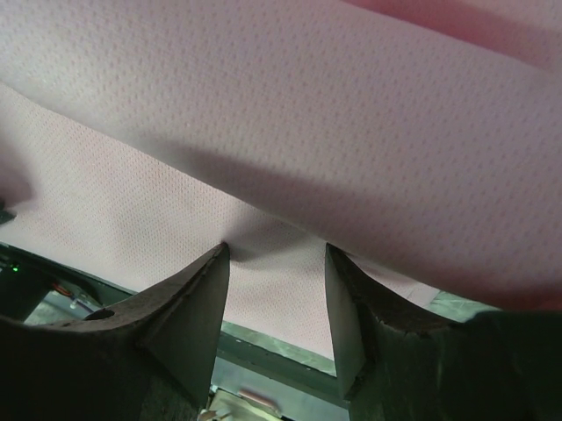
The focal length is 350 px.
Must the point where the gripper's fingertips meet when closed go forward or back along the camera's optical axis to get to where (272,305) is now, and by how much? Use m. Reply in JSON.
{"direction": "forward", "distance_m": 0.025}

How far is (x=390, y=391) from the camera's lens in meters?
0.06

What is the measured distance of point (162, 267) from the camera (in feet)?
0.57

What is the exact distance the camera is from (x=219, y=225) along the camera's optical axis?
15.2 cm

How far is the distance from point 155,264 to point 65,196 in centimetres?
5.1

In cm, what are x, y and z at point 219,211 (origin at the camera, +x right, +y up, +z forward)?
(-2.9, -0.1, 14.6)

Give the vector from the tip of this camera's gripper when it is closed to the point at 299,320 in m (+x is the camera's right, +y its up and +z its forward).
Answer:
(0.011, -0.038, 0.025)

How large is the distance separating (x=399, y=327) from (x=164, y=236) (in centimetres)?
12.2

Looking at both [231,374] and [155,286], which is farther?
[231,374]

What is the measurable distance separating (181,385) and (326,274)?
7.1 centimetres

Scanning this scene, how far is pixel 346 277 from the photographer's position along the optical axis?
0.337 feet

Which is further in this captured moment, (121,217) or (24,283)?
(24,283)

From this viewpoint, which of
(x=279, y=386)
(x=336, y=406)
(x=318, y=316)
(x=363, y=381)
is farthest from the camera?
(x=279, y=386)

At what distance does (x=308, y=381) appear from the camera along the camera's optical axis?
38.6cm

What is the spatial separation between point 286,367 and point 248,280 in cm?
24.6

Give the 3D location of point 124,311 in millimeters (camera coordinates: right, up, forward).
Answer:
(-37, -23, 78)

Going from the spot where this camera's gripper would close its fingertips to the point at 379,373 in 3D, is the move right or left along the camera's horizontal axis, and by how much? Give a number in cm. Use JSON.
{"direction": "right", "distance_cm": 2.1}

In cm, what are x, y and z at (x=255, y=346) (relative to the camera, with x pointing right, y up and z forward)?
(-3.4, -14.4, 36.1)

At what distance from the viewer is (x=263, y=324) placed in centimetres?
18.4

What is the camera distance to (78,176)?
0.15 metres

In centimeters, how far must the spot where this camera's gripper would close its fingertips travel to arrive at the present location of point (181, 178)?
5.0

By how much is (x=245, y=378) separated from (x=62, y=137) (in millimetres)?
532

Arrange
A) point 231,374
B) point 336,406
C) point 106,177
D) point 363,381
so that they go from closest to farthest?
1. point 363,381
2. point 106,177
3. point 336,406
4. point 231,374

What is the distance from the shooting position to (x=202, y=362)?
105 millimetres

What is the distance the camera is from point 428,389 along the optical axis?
4.7 cm

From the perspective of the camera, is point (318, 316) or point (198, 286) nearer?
point (198, 286)
